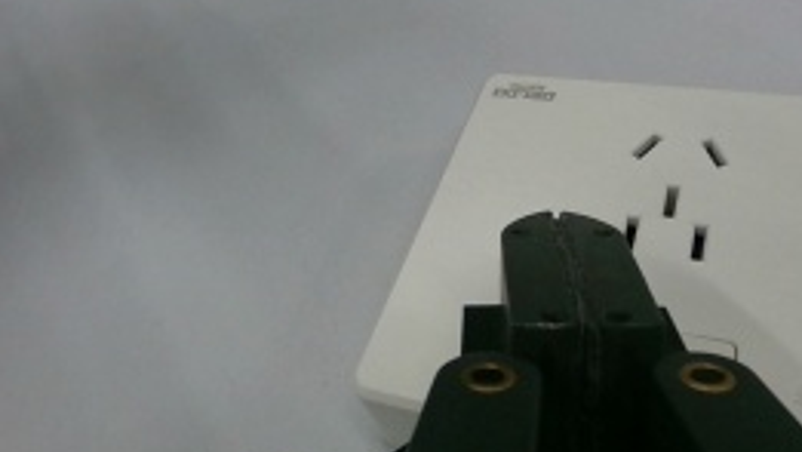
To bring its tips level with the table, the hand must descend 3 cm.
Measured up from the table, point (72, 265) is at 0 cm.
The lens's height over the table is 13 cm.
